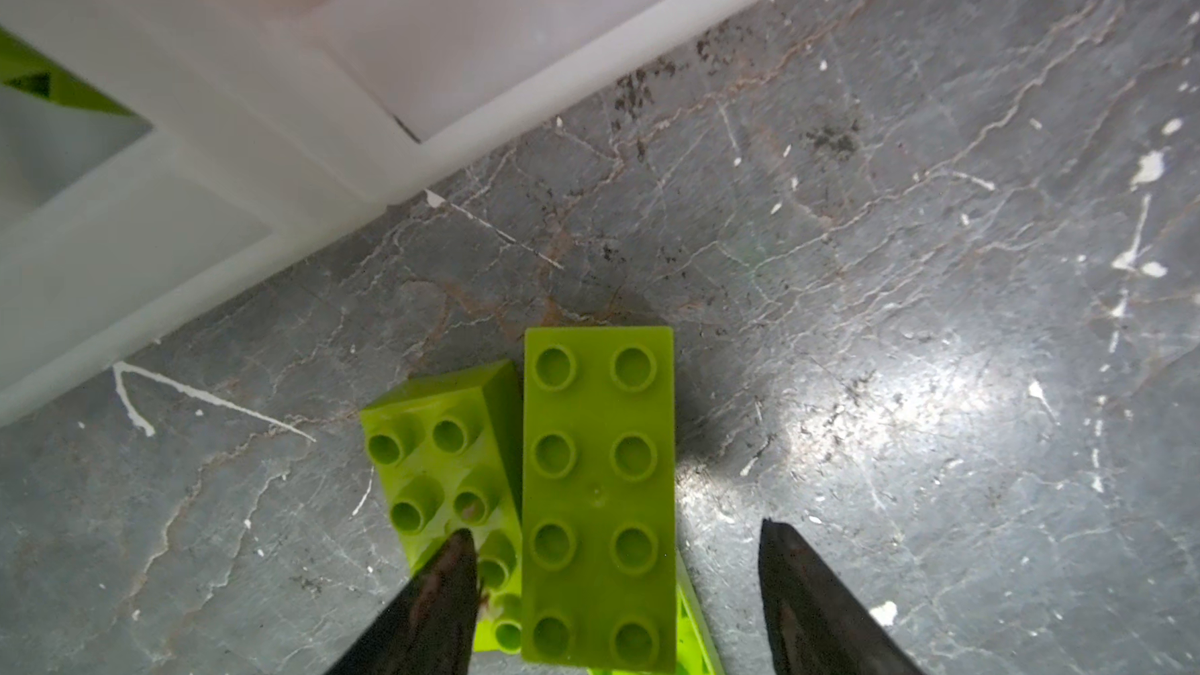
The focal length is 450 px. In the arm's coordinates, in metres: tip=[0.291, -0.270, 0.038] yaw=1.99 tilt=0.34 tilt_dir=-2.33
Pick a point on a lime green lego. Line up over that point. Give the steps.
Lime green lego: at (598, 615)
Where the gripper would land: (619, 563)
Gap right in the picture: about -0.003 m
Gap up in the picture: about -0.005 m
Picture right, in the arm's axes = (cos(yaw), sin(yaw)) = (cos(1.99), sin(1.99)) = (-0.407, 0.913)
Picture up, in the arm's axes = (-sin(yaw), cos(yaw)) = (-0.913, -0.407)
Move = gap right * picture right + gap up * picture up = -0.003 * (-0.407, 0.913) + (-0.005) * (-0.913, -0.407) = (0.006, -0.001) m
New position = tip + move = (0.291, -0.270) + (0.006, -0.001) = (0.297, -0.271) m
Length of the move = sqrt(0.006^2 + (-0.001)^2) = 0.006 m
Lined up already (within 0.02 m)? 0.006 < 0.02, so yes
